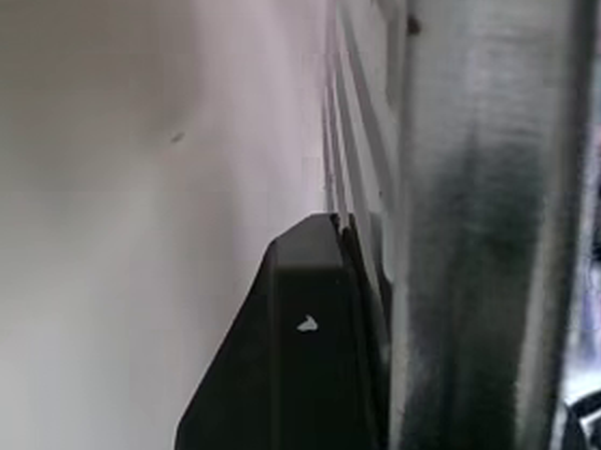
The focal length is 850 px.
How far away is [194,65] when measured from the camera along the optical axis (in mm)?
259

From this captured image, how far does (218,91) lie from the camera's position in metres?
0.278

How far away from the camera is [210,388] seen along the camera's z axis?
6.9 cm

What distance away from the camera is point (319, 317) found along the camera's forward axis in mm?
73

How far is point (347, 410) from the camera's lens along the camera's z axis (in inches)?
2.58

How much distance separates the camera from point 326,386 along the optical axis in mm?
67

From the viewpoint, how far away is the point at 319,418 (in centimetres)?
6.5

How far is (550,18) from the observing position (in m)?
0.046

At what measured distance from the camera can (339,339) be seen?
7.0 centimetres
